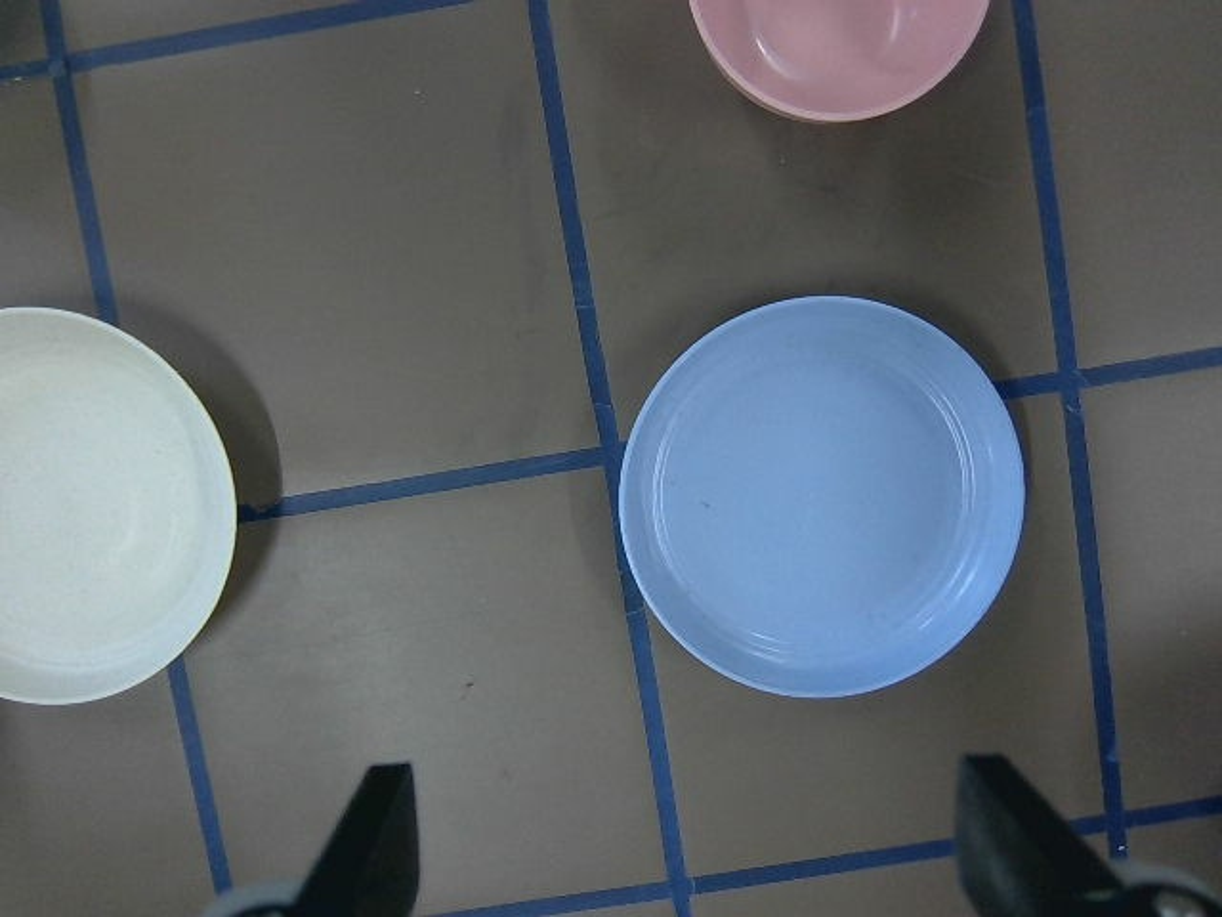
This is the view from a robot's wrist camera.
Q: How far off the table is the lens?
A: The camera is at 46.2 centimeters.
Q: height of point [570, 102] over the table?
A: It's 0.0 centimeters up.
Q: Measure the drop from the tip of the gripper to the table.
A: The tips are 30.8 centimeters up.
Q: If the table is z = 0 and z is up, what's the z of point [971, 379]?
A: It's 2.1 centimeters up.
